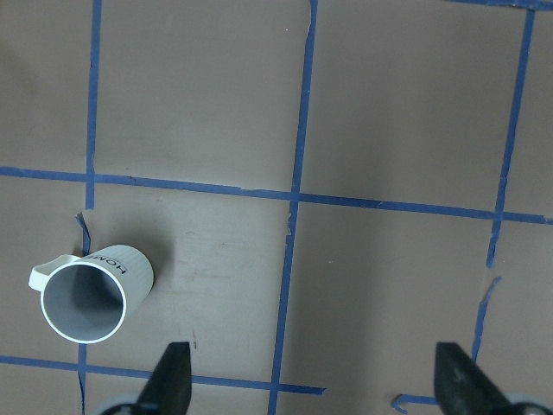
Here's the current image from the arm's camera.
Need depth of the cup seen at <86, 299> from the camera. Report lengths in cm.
45.5
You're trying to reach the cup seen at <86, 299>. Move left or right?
left
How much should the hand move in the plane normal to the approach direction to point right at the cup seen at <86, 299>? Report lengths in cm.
left 23.3, down 7.8
